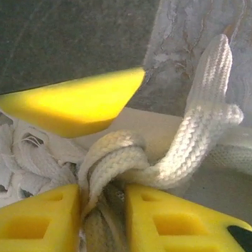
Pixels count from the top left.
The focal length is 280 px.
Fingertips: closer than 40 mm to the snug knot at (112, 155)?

yep

